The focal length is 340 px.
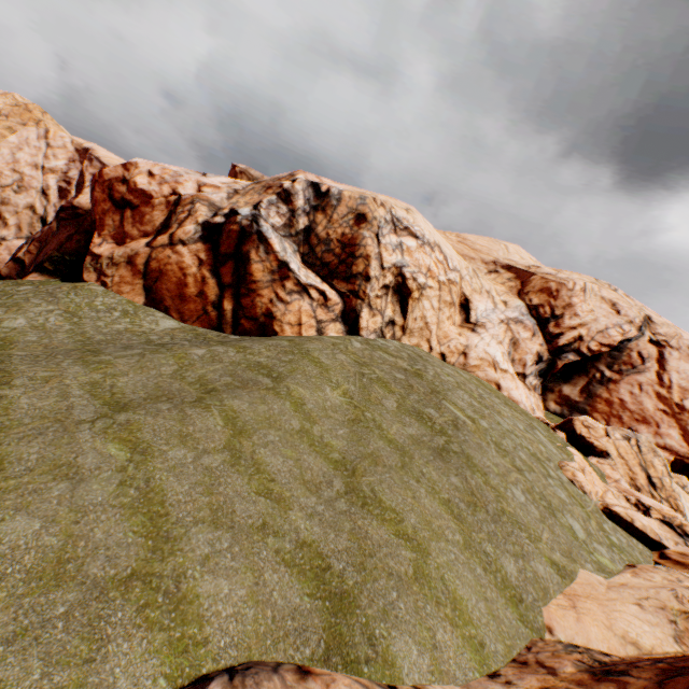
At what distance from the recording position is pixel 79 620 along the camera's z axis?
6035 mm

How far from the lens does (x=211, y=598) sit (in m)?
7.12

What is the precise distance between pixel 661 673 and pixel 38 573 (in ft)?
40.4

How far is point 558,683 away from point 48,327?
2621 cm

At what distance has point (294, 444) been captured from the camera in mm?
12688

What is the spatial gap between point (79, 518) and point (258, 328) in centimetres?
1726

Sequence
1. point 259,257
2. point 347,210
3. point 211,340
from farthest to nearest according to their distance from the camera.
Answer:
point 347,210, point 259,257, point 211,340

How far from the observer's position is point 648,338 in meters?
36.4

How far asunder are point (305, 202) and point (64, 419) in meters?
22.0

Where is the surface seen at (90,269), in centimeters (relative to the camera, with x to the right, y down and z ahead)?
(-1930, -569, 2622)

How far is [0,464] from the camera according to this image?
28.6ft

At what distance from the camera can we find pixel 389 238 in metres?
26.6

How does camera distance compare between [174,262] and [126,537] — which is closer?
[126,537]

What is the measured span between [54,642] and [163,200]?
94.4ft

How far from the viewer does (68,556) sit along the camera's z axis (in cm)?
704

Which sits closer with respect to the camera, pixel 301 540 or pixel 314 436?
pixel 301 540

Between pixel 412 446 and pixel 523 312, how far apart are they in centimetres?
2801

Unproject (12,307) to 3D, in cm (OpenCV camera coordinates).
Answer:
(-2032, -227, 2108)

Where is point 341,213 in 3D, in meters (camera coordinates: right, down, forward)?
(-0.21, -10.18, 26.81)

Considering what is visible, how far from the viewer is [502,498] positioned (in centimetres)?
1414

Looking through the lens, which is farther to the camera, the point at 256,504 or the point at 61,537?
the point at 256,504

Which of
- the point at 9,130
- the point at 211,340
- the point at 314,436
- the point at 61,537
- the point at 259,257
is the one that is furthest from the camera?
the point at 9,130

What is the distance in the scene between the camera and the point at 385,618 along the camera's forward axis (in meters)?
7.76
